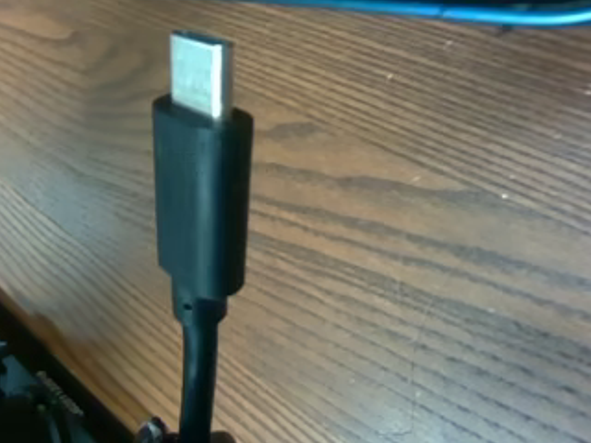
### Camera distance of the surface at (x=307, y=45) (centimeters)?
26.7cm, roughly.

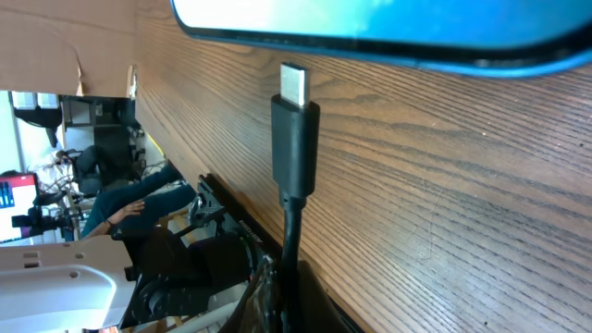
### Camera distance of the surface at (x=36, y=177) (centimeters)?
210.9cm, roughly.

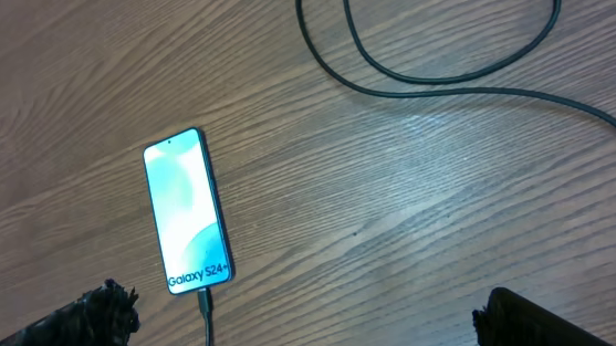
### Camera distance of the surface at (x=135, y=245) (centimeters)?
38.7cm, roughly.

